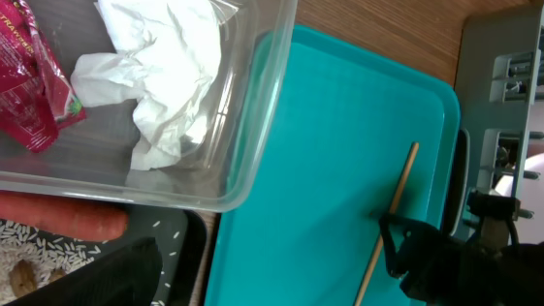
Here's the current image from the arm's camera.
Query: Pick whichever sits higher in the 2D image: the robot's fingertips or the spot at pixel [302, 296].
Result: The robot's fingertips.
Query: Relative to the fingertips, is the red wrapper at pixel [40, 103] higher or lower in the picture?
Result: Higher.
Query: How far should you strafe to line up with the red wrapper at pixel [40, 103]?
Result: 18.6 centimeters left.
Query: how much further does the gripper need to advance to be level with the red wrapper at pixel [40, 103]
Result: Approximately 13.4 centimeters.
